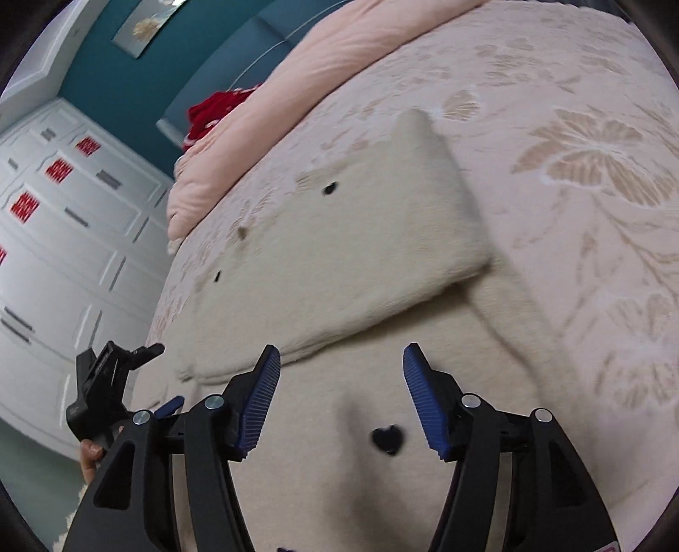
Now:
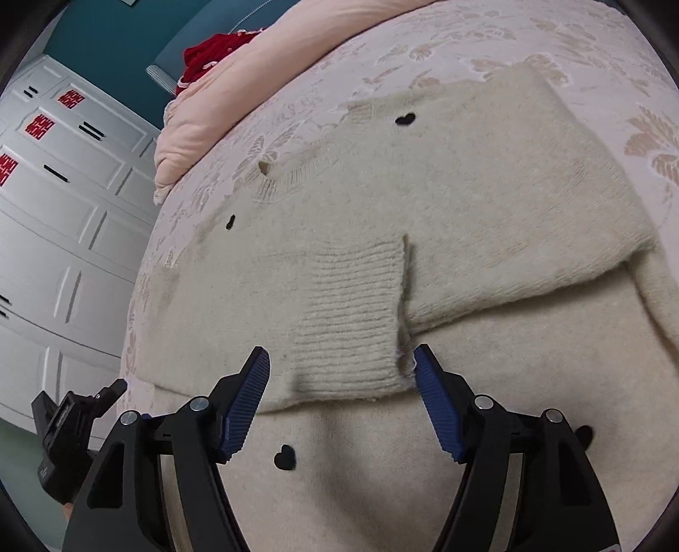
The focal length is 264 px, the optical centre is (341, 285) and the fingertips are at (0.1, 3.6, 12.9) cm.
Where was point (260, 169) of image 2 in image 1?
[239, 234]
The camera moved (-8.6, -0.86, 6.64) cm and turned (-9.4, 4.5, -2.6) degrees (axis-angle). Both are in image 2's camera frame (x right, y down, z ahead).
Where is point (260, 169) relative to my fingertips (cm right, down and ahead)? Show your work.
Same point in image 1: (239, 234)
Lens distortion: large, but it mostly cancels out here
With the camera's turn undone = (239, 234) rotated by (9.4, -4.5, 2.6) degrees = (212, 179)
Disparity in x = 212 - 260 = -48 px
Pixels from centre = 212 - 341 = -129 px
Depth = (focal length × move right - pixels from centre × move ahead) / disparity = (264 × (-8.6) - (-129) × 6.64) / (-48) = (-2270.4 - (-856.56)) / (-48) = -1413.84 / (-48) = 29.5 cm
Right of the camera ≈ -10.0 cm
Down from the camera ≈ -14.4 cm
From the fingertips = (right, down, depth) - fingertips = (-10.0, -14.4, 29.5) - (0.1, 3.6, 12.9) = (-10.1, -18.0, 16.6) cm
Between the fingers? no
